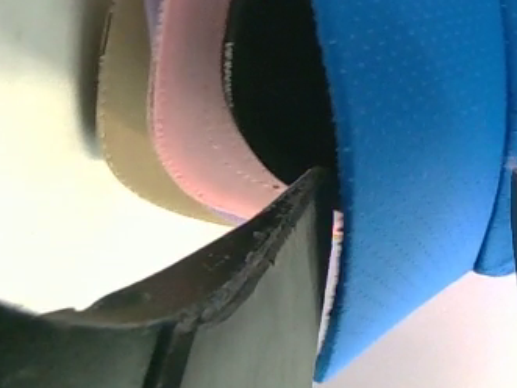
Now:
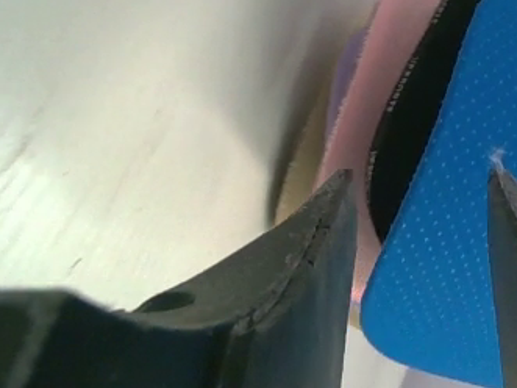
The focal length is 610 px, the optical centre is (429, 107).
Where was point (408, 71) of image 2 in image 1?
out of view
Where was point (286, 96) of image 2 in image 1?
out of view
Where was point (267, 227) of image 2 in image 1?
[86, 138]
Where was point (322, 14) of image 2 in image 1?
out of view
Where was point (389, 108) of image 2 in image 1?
out of view
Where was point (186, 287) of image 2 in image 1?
on the gripper
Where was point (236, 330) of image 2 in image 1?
on the gripper
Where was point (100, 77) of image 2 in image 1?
out of view
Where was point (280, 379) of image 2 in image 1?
on the gripper
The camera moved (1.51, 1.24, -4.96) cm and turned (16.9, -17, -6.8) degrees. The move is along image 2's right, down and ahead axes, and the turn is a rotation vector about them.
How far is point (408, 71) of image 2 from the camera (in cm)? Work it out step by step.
Same point in image 1: out of view, so can't triangulate
Depth by eye ≈ 21.1 cm
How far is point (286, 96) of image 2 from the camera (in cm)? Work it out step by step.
Same point in image 1: out of view, so can't triangulate
Depth by eye ≈ 26.7 cm
